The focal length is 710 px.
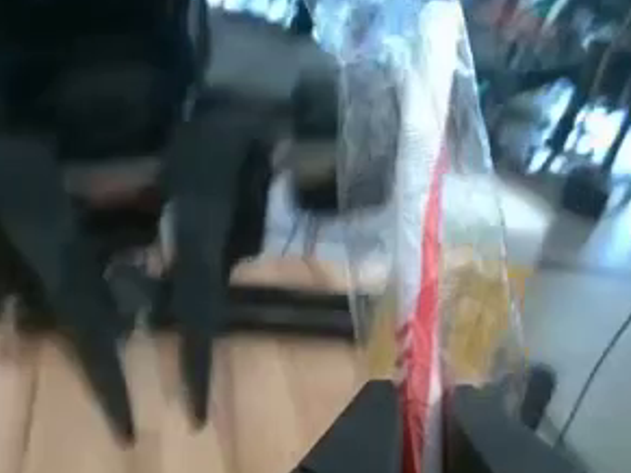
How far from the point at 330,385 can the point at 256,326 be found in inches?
3.85

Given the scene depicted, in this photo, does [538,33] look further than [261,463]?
Yes

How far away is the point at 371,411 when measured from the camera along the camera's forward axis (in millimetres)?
90

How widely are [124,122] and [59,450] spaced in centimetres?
36.0

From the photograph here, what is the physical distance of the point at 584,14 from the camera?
4.34 m

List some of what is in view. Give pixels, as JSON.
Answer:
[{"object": "cellophane-wrapped toothbrush", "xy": [423, 222]}]

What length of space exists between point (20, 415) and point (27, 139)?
38.4cm

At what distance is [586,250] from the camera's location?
3654 mm

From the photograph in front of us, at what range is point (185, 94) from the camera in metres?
0.21

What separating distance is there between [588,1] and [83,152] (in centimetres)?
468.8

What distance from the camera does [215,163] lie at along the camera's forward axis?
19.6cm

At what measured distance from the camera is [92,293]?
0.18 meters

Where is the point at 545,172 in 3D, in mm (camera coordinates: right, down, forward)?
(1526, -421, 4604)

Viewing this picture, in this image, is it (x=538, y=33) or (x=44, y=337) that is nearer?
(x=44, y=337)

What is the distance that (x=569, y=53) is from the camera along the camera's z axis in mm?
4420

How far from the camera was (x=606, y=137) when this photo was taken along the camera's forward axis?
4511mm

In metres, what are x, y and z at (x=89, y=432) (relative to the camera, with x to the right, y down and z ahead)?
(-0.163, 0.143, 0.513)

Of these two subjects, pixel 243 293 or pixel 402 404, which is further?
pixel 243 293
